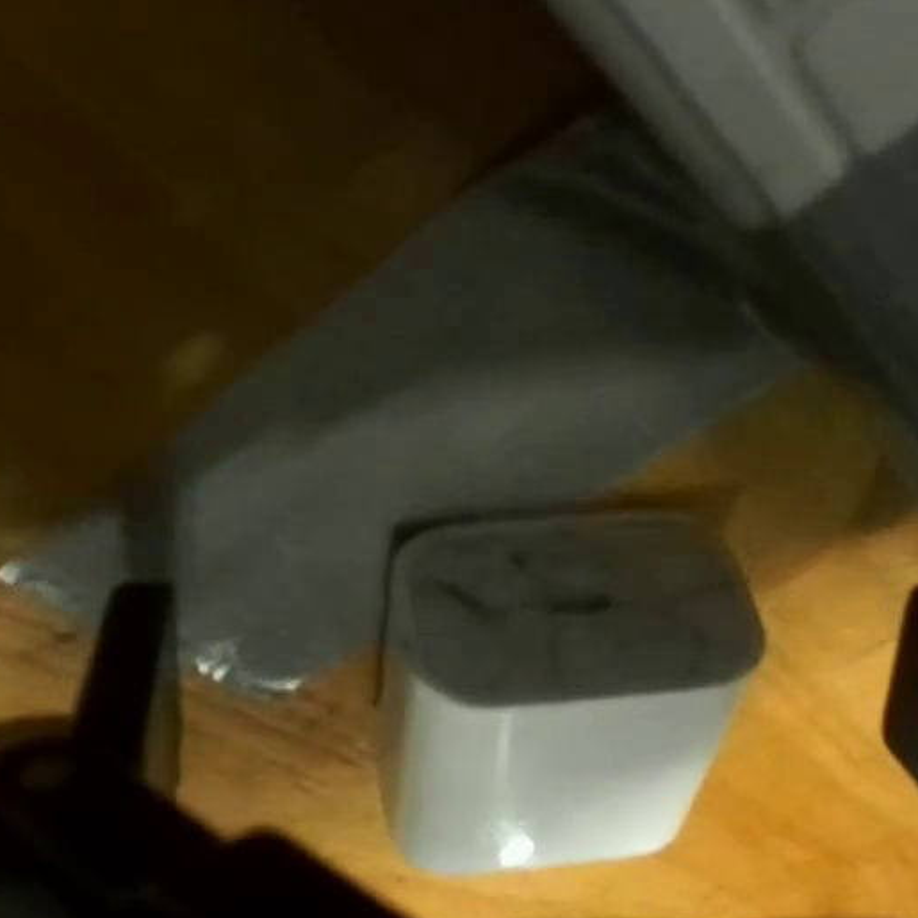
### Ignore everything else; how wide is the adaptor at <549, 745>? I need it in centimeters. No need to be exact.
4 cm or so.

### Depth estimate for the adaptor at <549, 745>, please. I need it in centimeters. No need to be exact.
About 16 cm from the camera.

